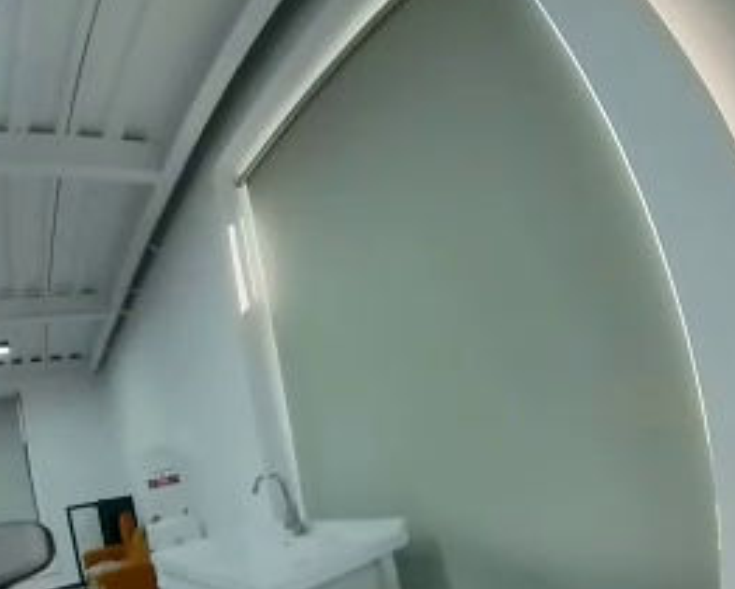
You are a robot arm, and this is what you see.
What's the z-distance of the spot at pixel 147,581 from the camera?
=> 226 centimetres
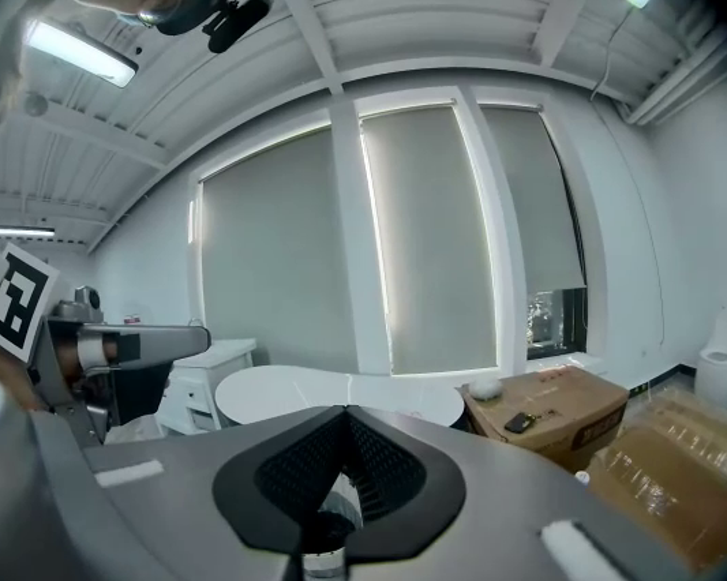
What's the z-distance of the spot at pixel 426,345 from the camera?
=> 140 centimetres
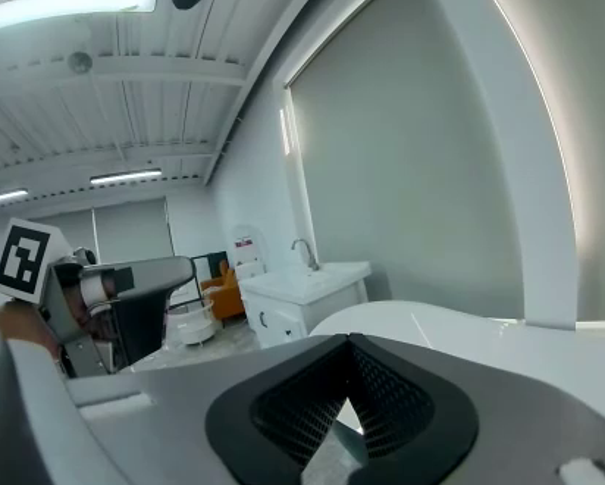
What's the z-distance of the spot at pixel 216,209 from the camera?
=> 466 centimetres
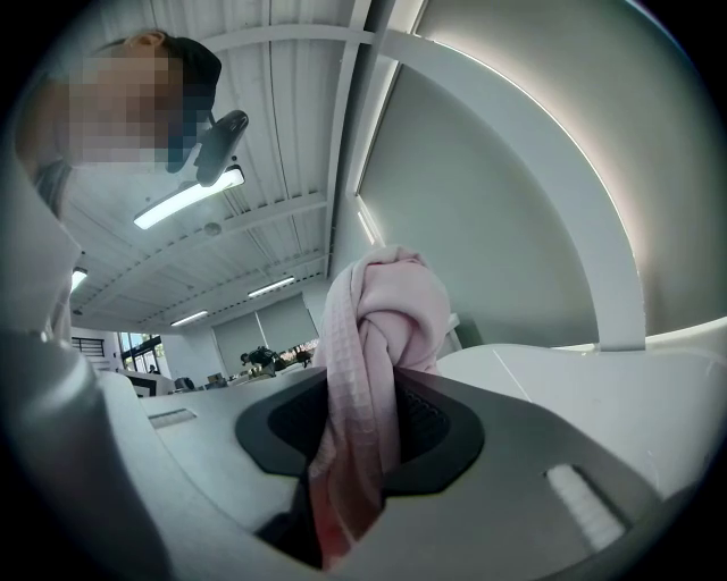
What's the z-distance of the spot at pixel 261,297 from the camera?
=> 395 centimetres
